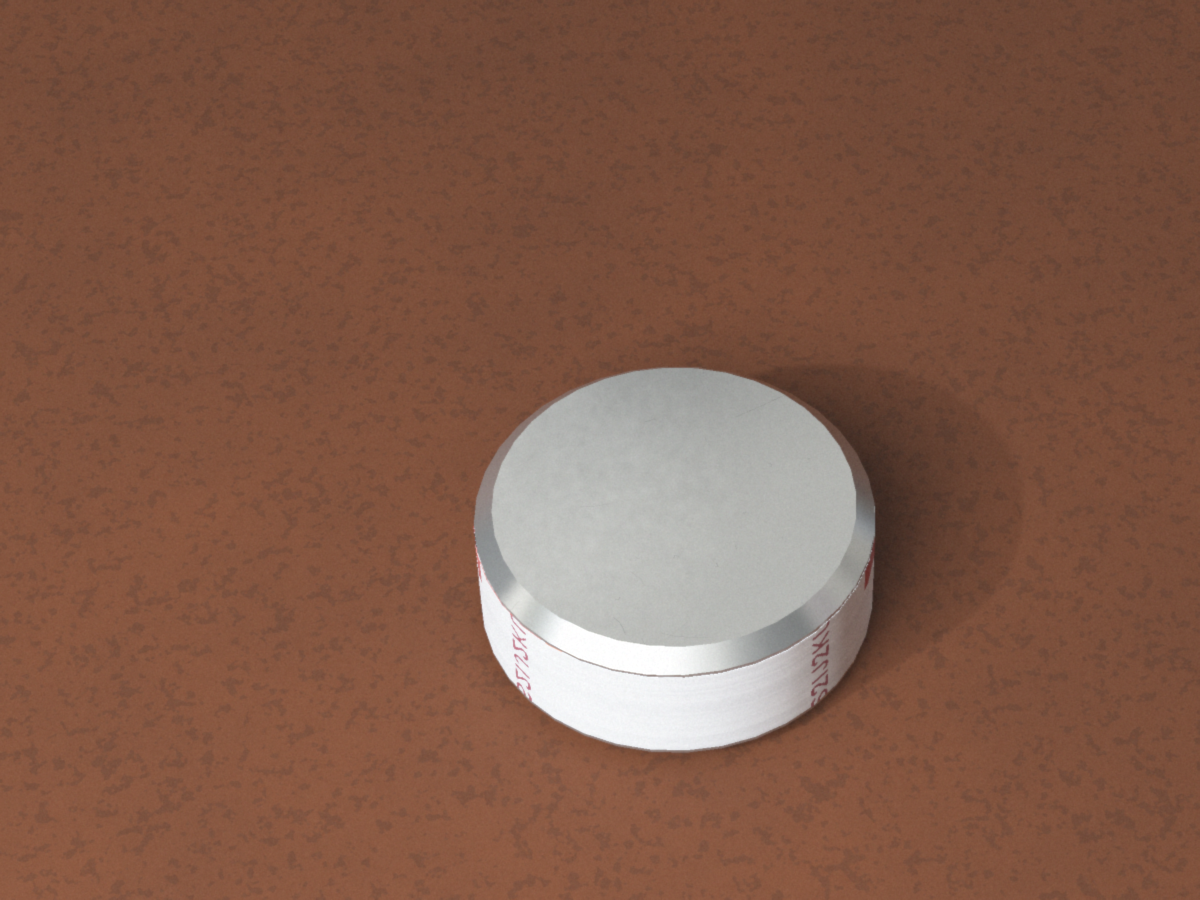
Range to the can near (675, 558)? Report lengths in inches. Approximately 26.1 inches.
Range to the surface at (696, 630)? Report lengths in inches. Approximately 25.6 inches.
Range to the surface at (605, 637)? Report lengths in inches. Approximately 25.6 inches.
Range to the surface at (782, 641)? Report lengths in inches. Approximately 25.7 inches.
Range to the surface at (760, 527)? Report lengths in inches. Approximately 26.3 inches.
Range to the surface at (81, 517)? Report lengths in inches. Approximately 28.5 inches.
What is the distance between the can near (675, 558) and the surface at (696, 630), measured point to point? Report lengths in inches. Approximately 0.8 inches.
